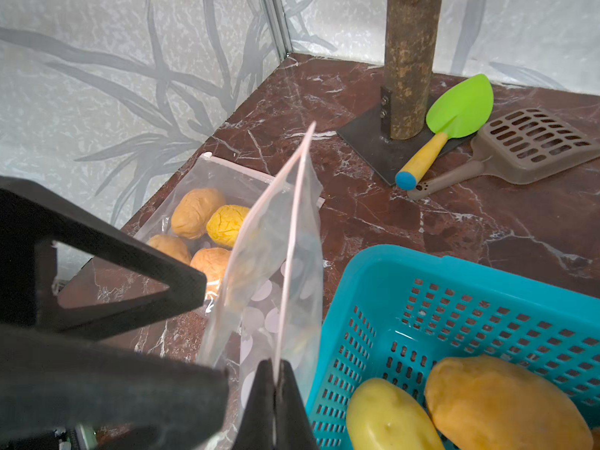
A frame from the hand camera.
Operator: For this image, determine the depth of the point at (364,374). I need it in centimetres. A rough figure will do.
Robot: 25 cm.
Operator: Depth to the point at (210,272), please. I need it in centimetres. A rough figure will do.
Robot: 31 cm.
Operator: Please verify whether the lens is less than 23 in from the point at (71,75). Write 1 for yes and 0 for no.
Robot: 1
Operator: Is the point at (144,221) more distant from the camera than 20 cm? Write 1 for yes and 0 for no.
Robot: 1
